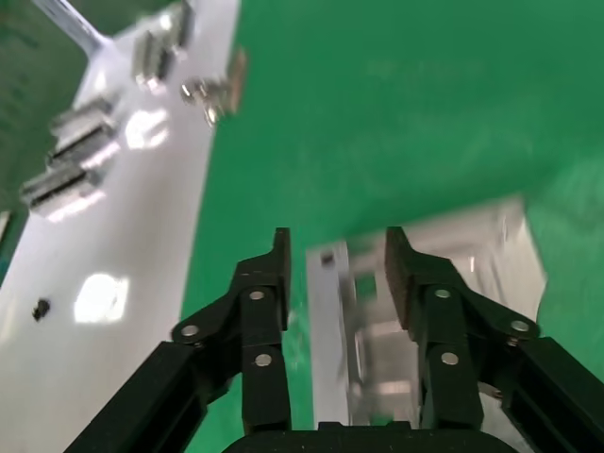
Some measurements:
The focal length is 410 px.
Input: i need the depth for the spot at pixel (x=399, y=136)
In centimetres, please. Digits only.
Output: 28
Input: Find the depth of the spot at pixel (x=357, y=81). In centimetres, please. Digits only.
Output: 32
Input: How far is the spot at pixel (x=357, y=81) to the spot at pixel (x=359, y=40), in centimetres? Digits only.
Output: 5
